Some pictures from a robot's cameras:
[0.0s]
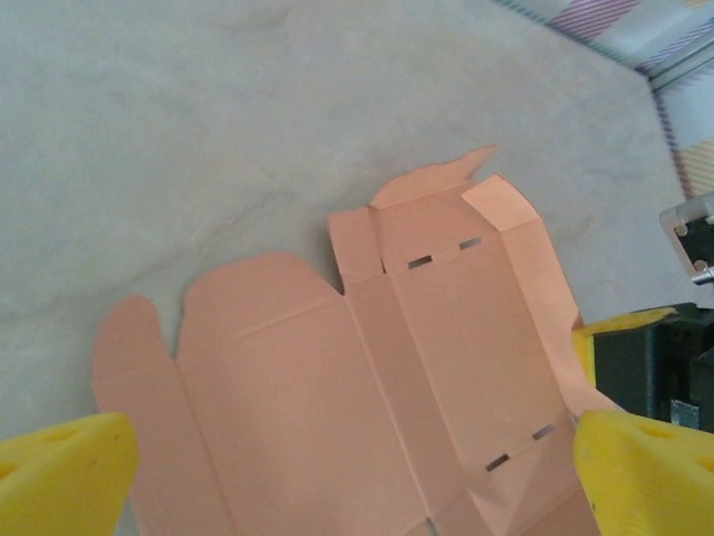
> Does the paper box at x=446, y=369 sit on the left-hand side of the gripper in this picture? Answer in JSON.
{"estimate": false}
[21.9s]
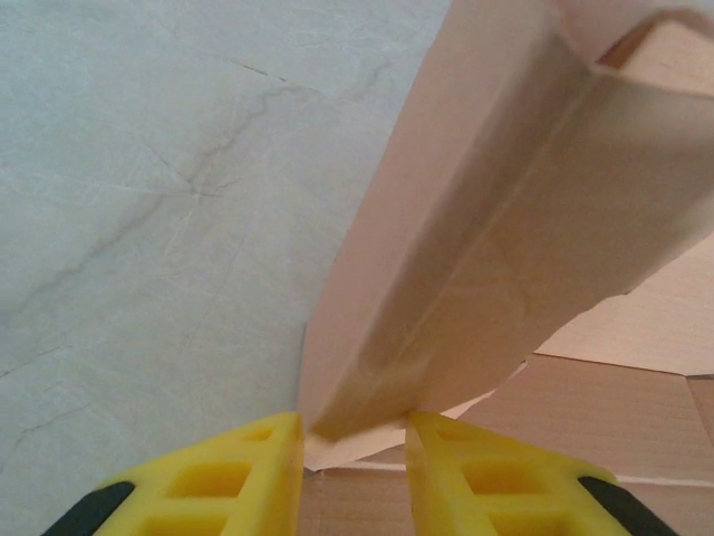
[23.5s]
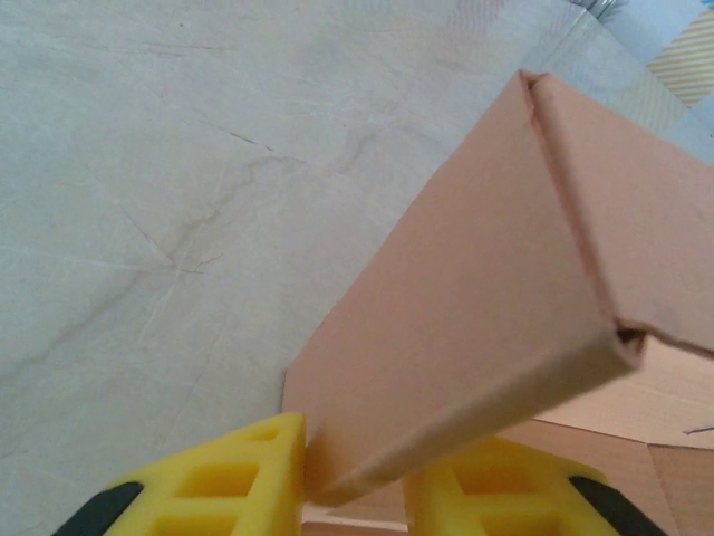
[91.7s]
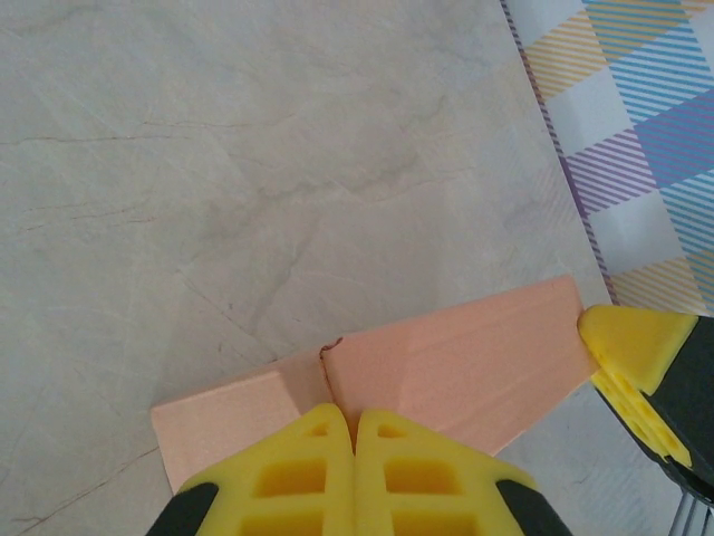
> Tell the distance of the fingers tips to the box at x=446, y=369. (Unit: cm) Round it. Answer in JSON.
{"estimate_cm": 4}
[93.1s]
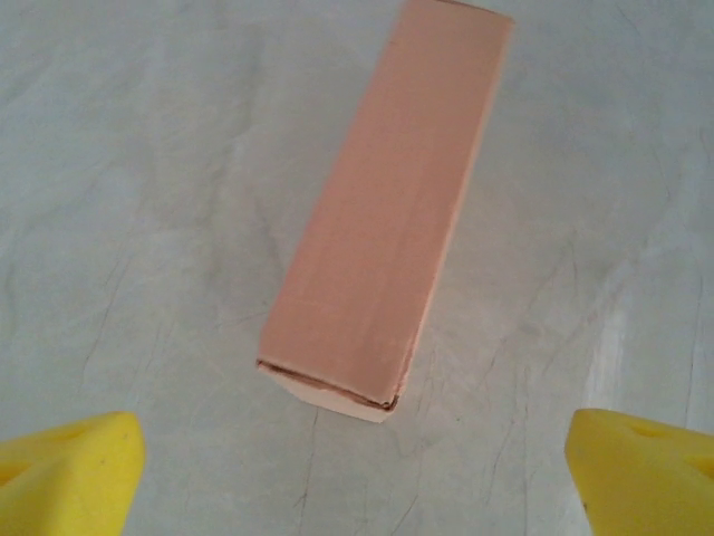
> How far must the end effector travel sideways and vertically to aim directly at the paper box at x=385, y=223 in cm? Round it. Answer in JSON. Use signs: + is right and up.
{"right_cm": 1, "up_cm": 3}
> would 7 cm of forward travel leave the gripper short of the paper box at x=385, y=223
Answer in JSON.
{"estimate": false}
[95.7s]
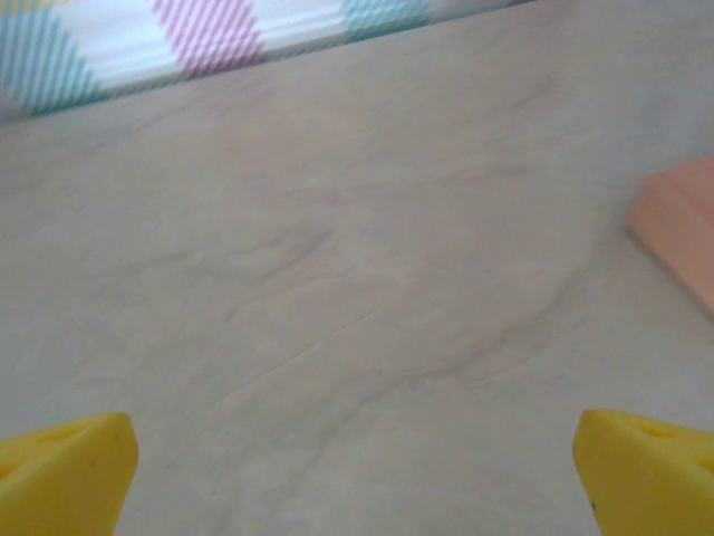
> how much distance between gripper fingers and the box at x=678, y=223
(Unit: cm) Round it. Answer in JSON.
{"estimate_cm": 23}
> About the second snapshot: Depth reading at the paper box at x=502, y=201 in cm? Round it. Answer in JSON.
{"estimate_cm": 5}
